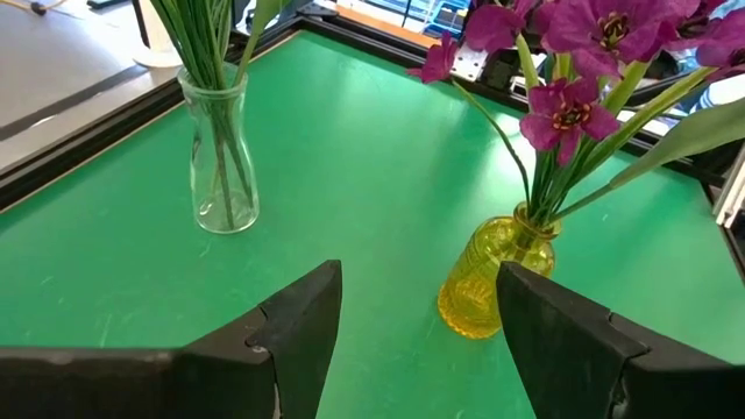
To be level with the yellow vase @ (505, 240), the gripper must still advance 14.7 cm.
The yellow vase is positioned to the gripper's right.
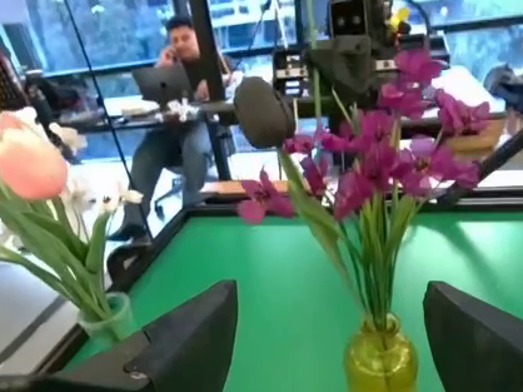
To be level with the yellow vase, the gripper must still advance 17.0 cm.
The yellow vase is positioned to the gripper's right.
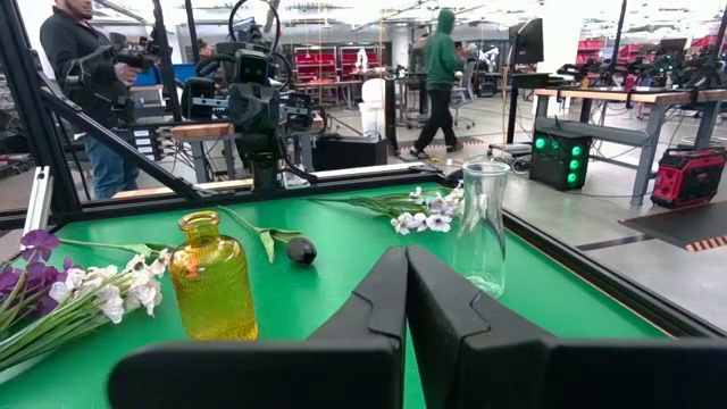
To be level with the yellow vase, the gripper must still advance 17.9 cm.
The yellow vase is positioned to the gripper's left.
